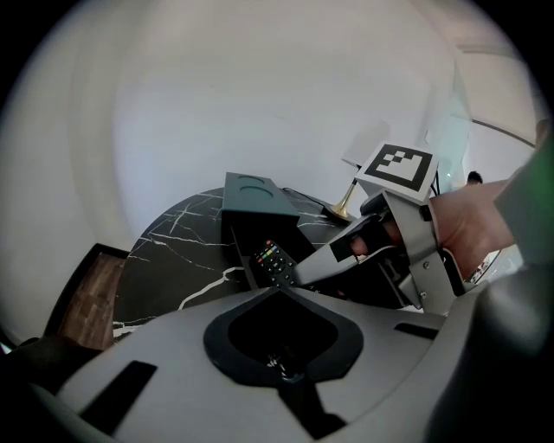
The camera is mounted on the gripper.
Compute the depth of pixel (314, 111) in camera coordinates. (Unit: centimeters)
45.4
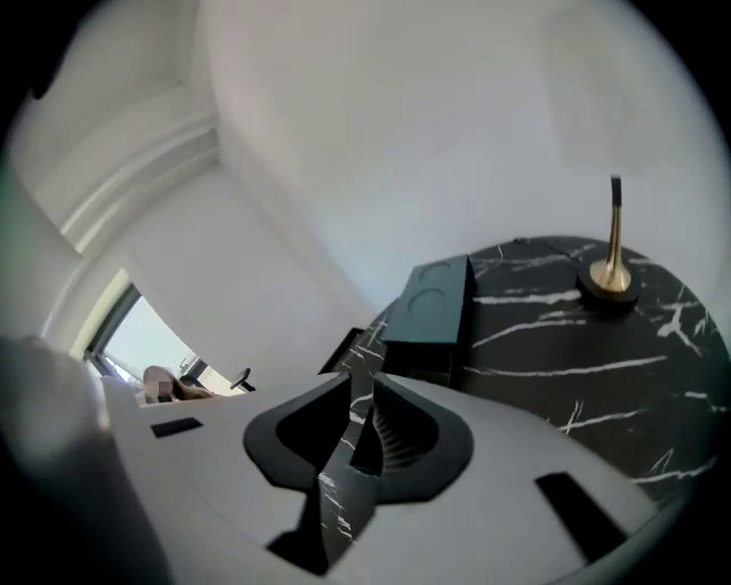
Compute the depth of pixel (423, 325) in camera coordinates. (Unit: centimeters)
29.9
